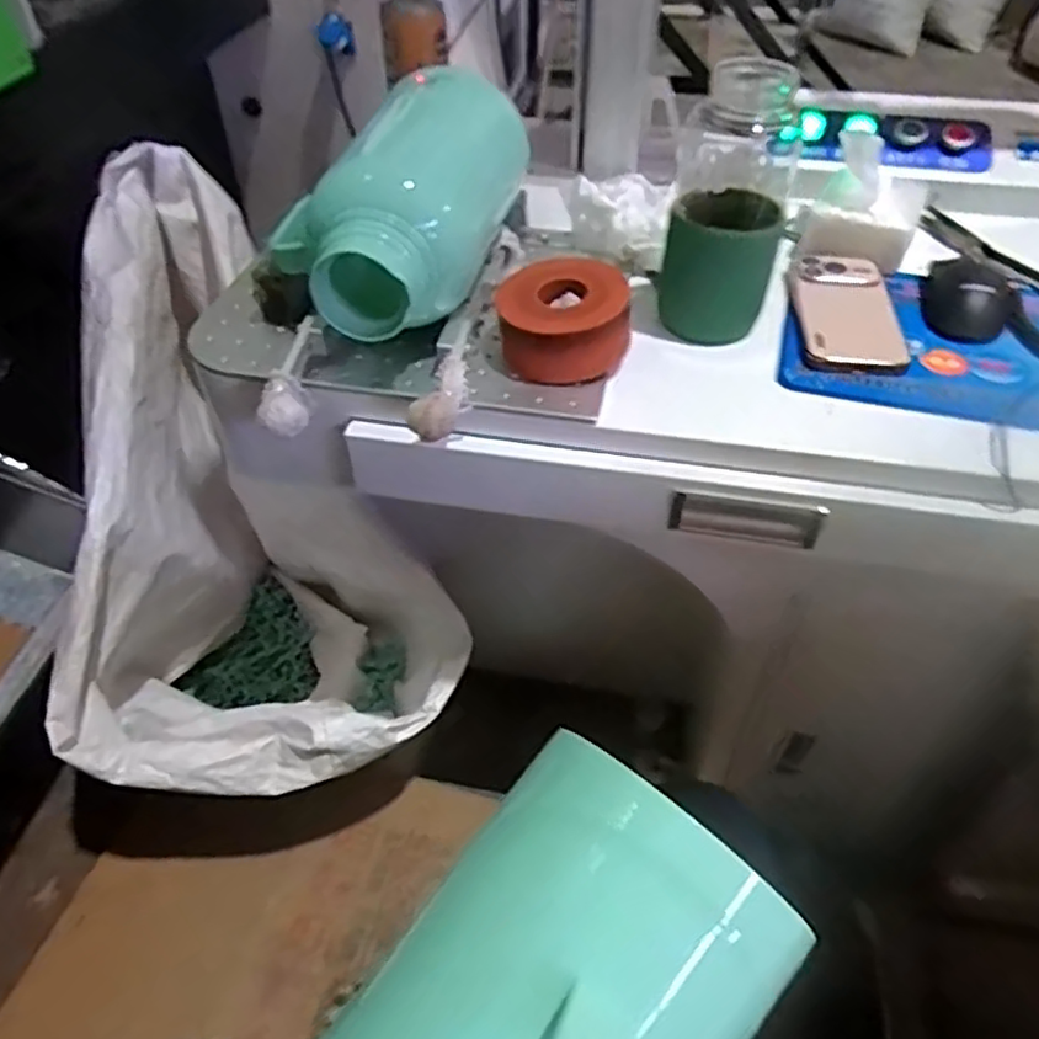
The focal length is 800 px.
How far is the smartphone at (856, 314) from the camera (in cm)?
65.7
